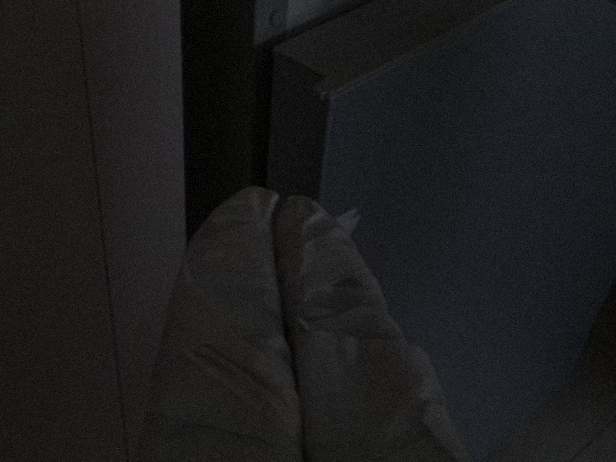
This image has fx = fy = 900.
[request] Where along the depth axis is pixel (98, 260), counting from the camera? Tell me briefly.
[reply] 0.571 m, roughly.
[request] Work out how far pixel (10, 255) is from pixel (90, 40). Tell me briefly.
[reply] About 0.132 m, straight-line.
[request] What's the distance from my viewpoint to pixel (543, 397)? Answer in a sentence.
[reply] I'd say 1.265 m.
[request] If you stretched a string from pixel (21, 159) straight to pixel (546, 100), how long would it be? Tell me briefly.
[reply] 0.421 m or so.
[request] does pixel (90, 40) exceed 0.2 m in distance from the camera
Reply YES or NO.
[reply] YES
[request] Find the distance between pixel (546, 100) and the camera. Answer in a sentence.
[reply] It's 0.726 m away.
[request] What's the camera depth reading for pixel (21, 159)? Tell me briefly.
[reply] Roughly 0.475 m.
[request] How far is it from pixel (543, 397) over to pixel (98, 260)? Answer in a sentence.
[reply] It's about 0.851 m.
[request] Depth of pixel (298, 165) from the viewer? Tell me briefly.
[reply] 0.557 m from the camera.
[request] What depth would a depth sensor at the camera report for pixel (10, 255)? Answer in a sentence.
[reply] It's about 0.505 m away.
